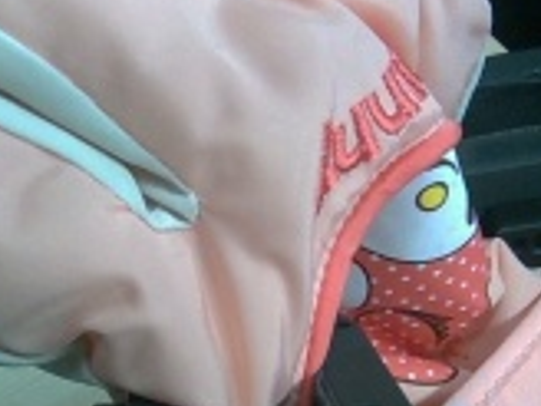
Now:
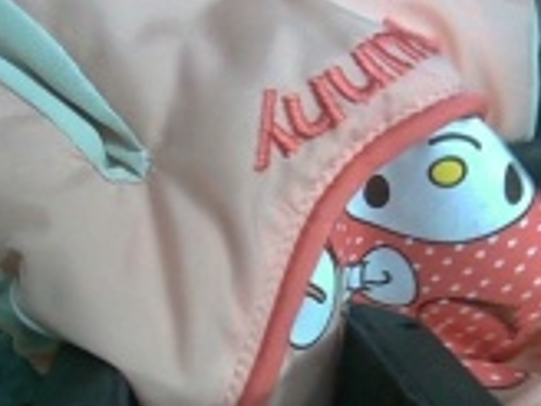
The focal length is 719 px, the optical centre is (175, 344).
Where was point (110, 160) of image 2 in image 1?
moved
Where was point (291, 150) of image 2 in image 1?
moved
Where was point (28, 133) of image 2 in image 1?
moved
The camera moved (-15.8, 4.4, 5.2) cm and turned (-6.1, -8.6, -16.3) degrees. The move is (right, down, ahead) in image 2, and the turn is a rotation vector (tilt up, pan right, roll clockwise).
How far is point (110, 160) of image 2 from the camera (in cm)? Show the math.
Match in image 1: it moved, so can't triangulate
Estimated depth ≈ 9.2 cm
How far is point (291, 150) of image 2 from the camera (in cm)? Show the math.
Match in image 1: it moved, so can't triangulate
Estimated depth ≈ 8.8 cm
